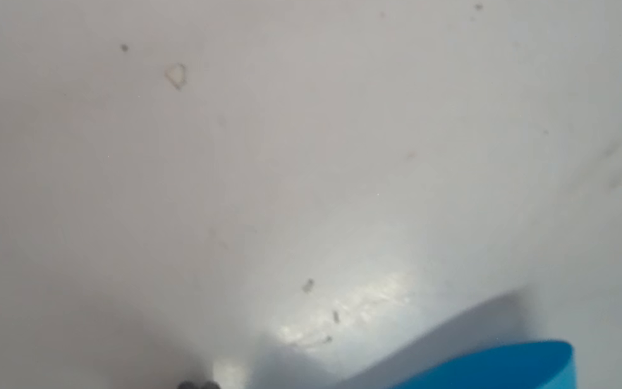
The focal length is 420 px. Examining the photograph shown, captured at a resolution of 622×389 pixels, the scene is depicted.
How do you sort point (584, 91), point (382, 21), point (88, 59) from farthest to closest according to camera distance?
point (584, 91)
point (382, 21)
point (88, 59)

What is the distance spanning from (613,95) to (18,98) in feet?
0.424

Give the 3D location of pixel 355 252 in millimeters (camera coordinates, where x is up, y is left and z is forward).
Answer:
(-12, -9, 102)

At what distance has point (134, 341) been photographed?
0.087m

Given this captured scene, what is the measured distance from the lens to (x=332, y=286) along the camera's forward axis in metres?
0.102

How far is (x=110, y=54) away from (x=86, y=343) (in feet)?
0.185

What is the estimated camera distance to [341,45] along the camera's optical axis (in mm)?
89

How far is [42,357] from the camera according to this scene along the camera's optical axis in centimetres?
8.0

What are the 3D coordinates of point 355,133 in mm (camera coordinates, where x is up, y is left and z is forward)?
(12, -8, 95)

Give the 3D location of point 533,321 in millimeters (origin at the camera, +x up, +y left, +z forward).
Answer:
(-28, -51, 124)

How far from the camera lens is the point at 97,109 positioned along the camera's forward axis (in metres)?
0.073

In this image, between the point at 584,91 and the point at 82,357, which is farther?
the point at 584,91

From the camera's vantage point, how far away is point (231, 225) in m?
0.089

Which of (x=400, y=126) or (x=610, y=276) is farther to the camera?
(x=610, y=276)

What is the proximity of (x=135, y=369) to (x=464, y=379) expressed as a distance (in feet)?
0.256

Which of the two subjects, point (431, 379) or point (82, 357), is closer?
point (82, 357)

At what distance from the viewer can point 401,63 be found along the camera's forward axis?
95 millimetres

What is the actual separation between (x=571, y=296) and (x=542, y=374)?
0.82 inches

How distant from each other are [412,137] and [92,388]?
0.086 m

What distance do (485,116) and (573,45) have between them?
0.079ft

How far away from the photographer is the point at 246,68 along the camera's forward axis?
0.271 feet

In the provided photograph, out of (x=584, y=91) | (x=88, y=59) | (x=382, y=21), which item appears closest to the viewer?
(x=88, y=59)

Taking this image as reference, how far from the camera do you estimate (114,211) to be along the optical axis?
0.079 m
